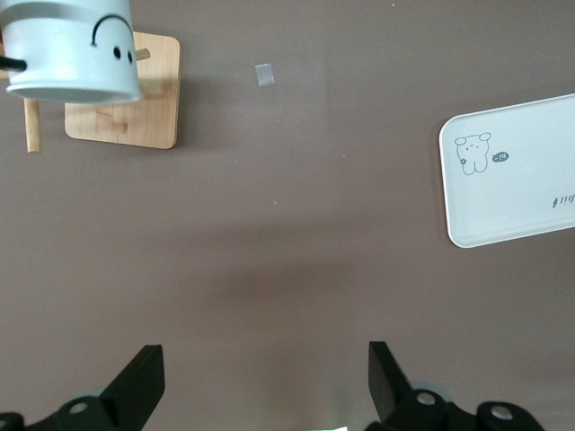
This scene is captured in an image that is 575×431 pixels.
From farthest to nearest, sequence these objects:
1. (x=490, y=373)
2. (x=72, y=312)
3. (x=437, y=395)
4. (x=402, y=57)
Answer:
(x=490, y=373), (x=72, y=312), (x=402, y=57), (x=437, y=395)

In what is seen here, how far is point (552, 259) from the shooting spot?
0.61 m

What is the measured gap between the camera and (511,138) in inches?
21.99

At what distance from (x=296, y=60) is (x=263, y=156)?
151 mm

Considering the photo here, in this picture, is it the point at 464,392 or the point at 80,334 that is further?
the point at 464,392

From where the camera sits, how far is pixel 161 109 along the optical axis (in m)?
0.51

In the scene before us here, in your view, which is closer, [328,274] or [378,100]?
[378,100]

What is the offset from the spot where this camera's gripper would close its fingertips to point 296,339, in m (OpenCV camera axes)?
(0.020, 0.149, 0.444)

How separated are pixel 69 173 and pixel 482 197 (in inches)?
26.08

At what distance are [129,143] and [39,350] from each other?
39.0 cm

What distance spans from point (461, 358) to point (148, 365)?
0.65 meters

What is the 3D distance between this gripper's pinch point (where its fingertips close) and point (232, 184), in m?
0.41

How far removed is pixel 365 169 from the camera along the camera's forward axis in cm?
55.6

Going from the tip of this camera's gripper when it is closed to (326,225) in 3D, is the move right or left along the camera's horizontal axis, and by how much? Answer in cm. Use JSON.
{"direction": "right", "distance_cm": 7.0}

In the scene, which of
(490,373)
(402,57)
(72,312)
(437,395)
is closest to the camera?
(437,395)

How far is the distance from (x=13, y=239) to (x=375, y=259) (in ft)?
1.92

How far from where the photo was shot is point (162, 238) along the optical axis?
56.0 centimetres

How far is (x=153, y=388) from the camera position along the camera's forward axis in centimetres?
14.0

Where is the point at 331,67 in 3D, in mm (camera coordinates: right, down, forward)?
(61, -229, 523)

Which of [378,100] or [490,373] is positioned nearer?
[378,100]

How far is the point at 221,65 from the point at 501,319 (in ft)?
2.11

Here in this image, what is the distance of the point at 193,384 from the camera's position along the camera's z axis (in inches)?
24.19

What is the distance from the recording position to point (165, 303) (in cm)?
58.2

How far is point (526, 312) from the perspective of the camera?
62.4 cm

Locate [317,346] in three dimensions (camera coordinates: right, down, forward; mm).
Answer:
(48, 224, 613)

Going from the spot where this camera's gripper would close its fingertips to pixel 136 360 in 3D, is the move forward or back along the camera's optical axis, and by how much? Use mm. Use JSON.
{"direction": "back", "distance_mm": 33}

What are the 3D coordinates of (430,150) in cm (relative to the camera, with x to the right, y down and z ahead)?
(22.5, -11.1, 55.6)
